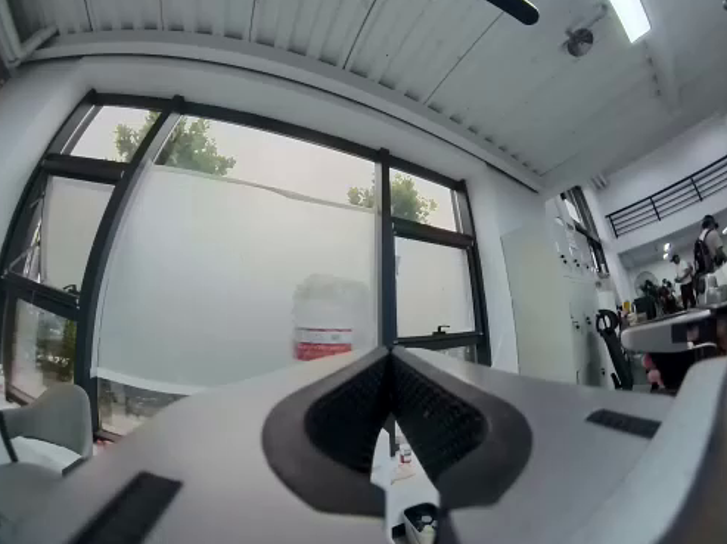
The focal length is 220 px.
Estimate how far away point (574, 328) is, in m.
1.11
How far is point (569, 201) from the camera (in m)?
4.75
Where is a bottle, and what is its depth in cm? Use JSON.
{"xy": [326, 316], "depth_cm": 62.7}
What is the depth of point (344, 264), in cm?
139.5
